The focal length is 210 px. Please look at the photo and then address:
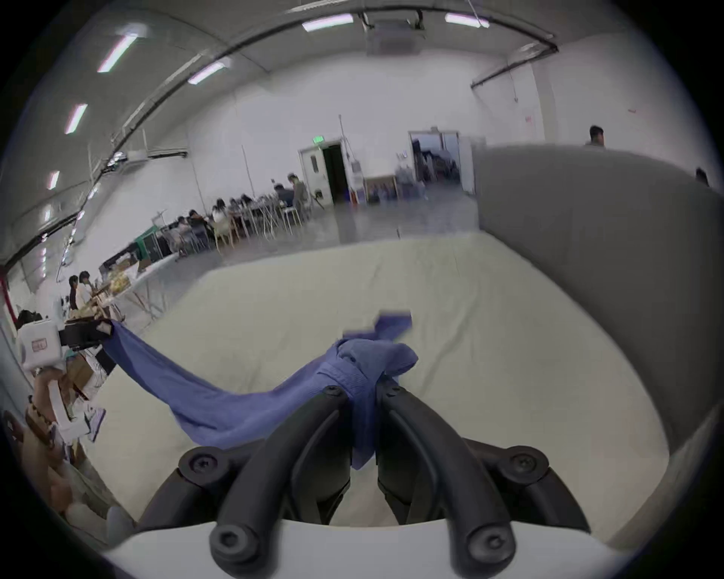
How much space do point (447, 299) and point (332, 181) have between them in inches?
282.99

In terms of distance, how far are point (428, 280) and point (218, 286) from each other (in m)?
1.127

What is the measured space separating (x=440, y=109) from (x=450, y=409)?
26.343ft

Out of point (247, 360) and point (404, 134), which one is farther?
point (404, 134)

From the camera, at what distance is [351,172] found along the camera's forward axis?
6.180m

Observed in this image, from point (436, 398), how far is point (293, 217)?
551.5 cm

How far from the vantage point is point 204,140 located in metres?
5.286

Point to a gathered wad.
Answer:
[362,403]

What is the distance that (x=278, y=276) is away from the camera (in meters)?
1.028

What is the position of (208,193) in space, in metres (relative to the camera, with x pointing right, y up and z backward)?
(-5.988, 3.765, -6.432)

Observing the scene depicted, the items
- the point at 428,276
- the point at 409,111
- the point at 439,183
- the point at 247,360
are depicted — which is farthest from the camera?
the point at 439,183

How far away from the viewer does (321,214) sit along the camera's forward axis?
19.009ft

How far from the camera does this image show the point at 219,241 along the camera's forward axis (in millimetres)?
5024

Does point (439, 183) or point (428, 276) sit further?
point (439, 183)

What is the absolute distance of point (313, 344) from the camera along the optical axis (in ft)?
1.880

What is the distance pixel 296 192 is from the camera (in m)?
4.826

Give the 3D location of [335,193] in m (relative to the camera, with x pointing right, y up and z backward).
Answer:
(-0.914, 3.336, -6.949)

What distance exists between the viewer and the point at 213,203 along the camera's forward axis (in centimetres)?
666.0
